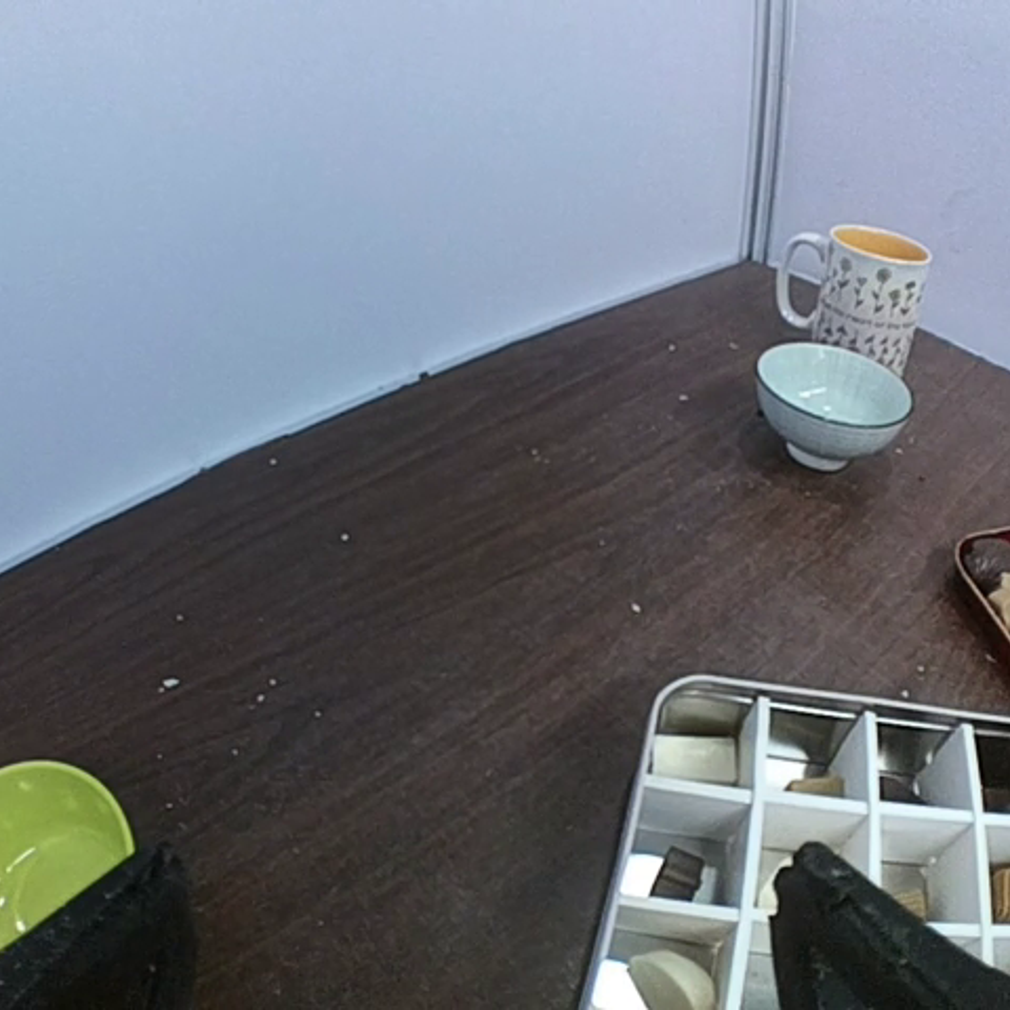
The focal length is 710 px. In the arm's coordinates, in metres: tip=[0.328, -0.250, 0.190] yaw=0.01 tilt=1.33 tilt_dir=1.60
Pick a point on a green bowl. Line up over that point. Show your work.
Green bowl: at (5, 851)
Going straight down, the gripper lands: below the picture
Gap right in the picture ≈ -0.224 m
Gap up in the picture ≈ 0.060 m
Picture right, in the arm's axes = (cos(yaw), sin(yaw)) = (cos(0.01), sin(0.01)) = (1.000, 0.010)
Picture up, in the arm's axes = (-sin(yaw), cos(yaw)) = (-0.010, 1.000)
Move = gap right × picture right + gap up × picture up = -0.224 × (1.000, 0.010) + 0.060 × (-0.010, 1.000) = (-0.225, 0.058) m
New position = tip + move = (0.328, -0.250) + (-0.225, 0.058) = (0.103, -0.192) m
Length of the move = √((-0.225)² + 0.058²) = 0.232 m
Lined up before moving (within 0.02 m)? 0.232 ≥ 0.02, so no
